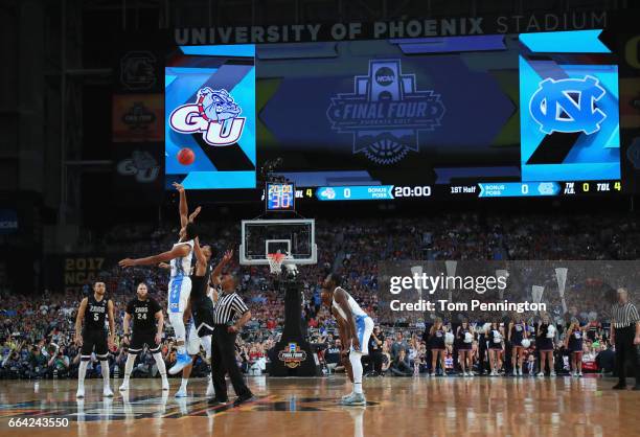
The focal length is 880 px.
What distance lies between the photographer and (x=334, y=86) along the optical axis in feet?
109

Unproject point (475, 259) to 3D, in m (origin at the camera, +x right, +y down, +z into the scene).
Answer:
(5.97, 1.59, 33.66)

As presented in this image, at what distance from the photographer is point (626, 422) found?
1036 centimetres

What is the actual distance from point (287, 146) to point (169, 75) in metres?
5.32

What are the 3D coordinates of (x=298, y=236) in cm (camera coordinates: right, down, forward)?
(-60, 51, 2441)

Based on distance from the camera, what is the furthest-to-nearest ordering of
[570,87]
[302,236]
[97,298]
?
[570,87] → [302,236] → [97,298]

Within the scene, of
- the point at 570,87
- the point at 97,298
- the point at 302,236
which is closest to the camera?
the point at 97,298

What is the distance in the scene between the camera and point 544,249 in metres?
34.7

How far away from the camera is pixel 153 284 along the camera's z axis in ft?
109

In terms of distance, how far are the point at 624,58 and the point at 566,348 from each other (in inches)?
558

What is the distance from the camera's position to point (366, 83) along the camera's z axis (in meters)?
33.2

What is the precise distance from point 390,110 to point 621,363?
18.4 metres

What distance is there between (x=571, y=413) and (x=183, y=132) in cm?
2406

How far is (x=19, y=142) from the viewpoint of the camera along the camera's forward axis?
36219 millimetres

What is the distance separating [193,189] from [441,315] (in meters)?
13.0

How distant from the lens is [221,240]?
36406 mm

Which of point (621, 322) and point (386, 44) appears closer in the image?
point (621, 322)

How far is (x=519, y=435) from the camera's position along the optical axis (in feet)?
30.1

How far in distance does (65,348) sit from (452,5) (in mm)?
23505

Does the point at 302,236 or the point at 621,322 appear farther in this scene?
the point at 302,236

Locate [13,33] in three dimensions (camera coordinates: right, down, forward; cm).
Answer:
(-1288, -775, 3675)

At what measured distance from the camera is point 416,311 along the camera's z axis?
2388 centimetres

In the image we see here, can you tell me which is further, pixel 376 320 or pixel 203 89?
pixel 203 89
